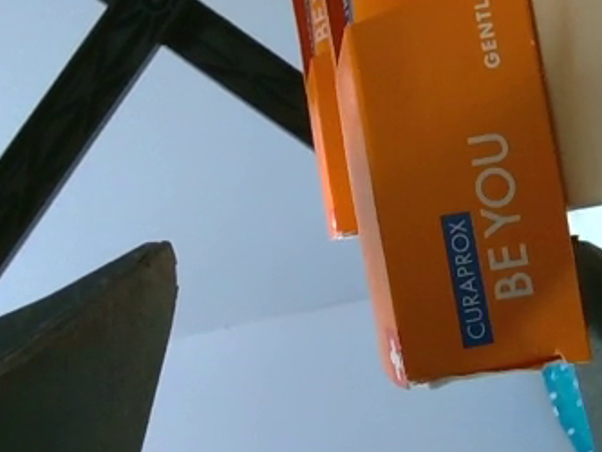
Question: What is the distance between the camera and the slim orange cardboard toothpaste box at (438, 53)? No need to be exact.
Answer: Around 119 mm.

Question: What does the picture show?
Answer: Orange Curaprox cardboard boxes are seen close up at a tilted angle, with a dark gripper-like finger at the left and a pale surface behind.

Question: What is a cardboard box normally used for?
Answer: Packaging and protecting a product.

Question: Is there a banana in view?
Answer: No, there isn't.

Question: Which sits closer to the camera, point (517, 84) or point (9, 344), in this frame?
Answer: Point (9, 344).

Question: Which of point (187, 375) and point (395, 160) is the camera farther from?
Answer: Point (187, 375).

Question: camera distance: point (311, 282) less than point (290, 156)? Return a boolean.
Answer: False

